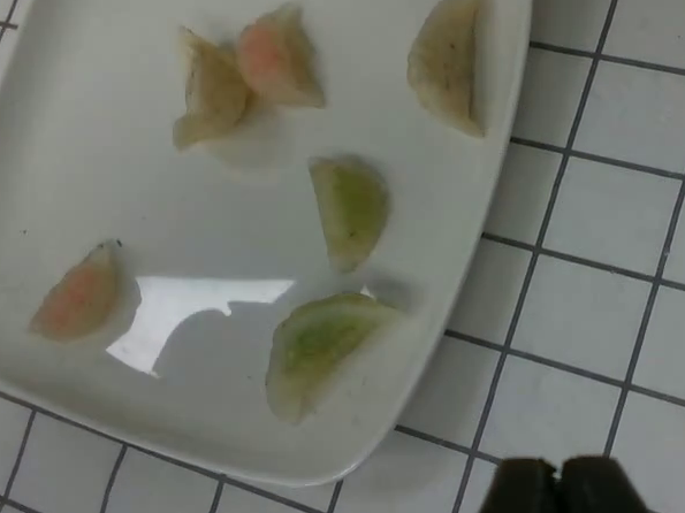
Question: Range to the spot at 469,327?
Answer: Approximately 392 mm

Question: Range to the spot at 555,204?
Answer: Approximately 388 mm

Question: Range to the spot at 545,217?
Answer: Approximately 388 mm

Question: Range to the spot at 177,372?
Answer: Approximately 441 mm

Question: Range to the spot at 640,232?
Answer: Approximately 370 mm

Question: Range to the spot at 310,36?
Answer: Approximately 449 mm

